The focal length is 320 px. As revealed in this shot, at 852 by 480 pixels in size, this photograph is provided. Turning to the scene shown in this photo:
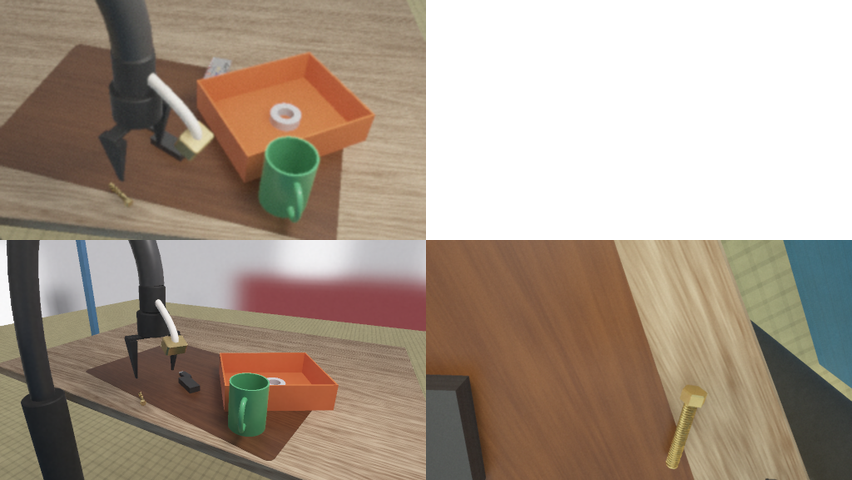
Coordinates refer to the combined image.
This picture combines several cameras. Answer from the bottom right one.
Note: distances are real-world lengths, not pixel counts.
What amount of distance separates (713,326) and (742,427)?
7.0cm

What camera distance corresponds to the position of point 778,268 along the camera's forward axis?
0.916 metres

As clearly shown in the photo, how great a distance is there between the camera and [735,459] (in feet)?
0.681

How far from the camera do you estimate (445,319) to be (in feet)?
0.517

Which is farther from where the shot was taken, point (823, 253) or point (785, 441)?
point (823, 253)

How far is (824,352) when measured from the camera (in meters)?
0.969

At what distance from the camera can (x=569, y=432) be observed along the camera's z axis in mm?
190

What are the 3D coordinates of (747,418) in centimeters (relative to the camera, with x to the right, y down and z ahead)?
(6.6, 3.5, 19.5)

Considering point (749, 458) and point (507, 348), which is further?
point (749, 458)

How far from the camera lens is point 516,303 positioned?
0.156 meters

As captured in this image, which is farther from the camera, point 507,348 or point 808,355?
point 808,355

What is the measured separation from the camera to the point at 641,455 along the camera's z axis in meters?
0.200

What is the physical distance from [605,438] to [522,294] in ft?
0.309

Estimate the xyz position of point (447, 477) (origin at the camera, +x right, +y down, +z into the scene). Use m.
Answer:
(-0.105, 0.064, 0.178)

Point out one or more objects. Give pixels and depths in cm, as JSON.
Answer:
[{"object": "block", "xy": [452, 430], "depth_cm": 16.5}, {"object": "bolt", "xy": [691, 403], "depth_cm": 17.2}]

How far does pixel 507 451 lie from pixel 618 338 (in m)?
0.097

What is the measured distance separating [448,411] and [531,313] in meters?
0.064

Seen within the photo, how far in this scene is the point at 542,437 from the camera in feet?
0.624
